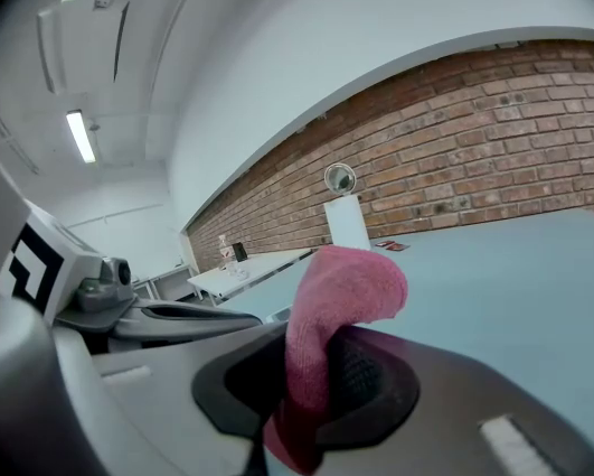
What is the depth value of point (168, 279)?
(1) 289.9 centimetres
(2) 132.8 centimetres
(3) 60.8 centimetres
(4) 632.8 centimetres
(1)
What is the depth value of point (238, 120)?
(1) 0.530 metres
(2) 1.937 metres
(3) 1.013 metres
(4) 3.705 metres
(3)
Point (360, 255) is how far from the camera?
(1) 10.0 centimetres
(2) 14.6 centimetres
(1)
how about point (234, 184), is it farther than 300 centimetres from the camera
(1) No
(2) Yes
(1)
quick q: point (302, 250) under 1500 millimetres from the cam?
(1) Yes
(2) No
(1)
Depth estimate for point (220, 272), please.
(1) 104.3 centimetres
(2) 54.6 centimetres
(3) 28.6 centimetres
(1)
